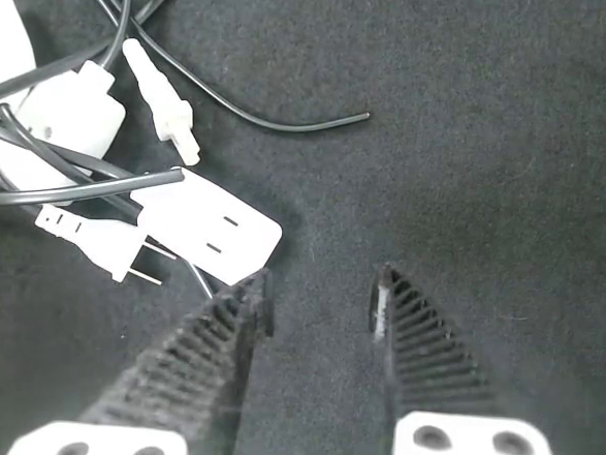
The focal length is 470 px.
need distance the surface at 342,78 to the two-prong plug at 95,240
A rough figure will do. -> 0.12 metres
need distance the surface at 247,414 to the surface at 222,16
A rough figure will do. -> 0.17 metres
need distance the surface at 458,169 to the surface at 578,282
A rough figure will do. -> 0.07 metres
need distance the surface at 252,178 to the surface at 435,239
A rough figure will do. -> 0.08 metres
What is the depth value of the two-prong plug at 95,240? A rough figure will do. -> 0.18 metres
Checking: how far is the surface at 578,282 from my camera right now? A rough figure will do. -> 0.20 metres
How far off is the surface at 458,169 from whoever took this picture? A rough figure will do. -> 0.20 metres
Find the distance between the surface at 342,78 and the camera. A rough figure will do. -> 0.19 metres
